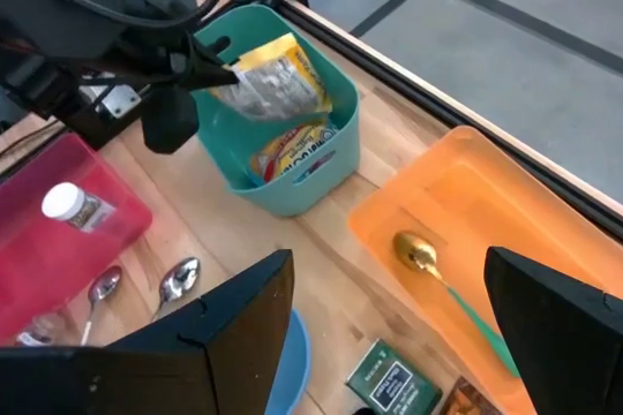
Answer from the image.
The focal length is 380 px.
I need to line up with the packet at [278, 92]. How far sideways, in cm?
10.9 cm left
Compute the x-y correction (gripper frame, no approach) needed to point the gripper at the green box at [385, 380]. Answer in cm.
1.2 cm right, 24.0 cm down
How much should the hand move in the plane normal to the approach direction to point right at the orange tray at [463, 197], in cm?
11.5 cm right, 10.2 cm down
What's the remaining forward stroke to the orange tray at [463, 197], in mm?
352 mm
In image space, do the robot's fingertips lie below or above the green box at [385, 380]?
above
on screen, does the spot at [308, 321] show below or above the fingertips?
below
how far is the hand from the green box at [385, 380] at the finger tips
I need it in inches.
12.2 in
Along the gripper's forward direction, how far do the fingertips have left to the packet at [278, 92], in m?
0.358 m
